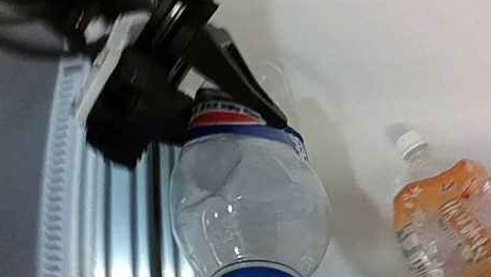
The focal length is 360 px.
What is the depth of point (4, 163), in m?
0.380
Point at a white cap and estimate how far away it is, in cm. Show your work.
Position in the image: (411, 140)
Opposite edges: (398, 150), (420, 135)
Span in the image = sqrt((420 - 398)^2 + (150 - 135)^2) = 27 px
Physical span: about 2.7 cm
Depth = focal length * physical span / span in the image = 360 * 2.7 / 27 = 36.0 cm
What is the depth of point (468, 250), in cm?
26.7
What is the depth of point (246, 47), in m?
0.436
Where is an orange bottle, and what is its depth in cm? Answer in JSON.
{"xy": [463, 246], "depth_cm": 27.1}
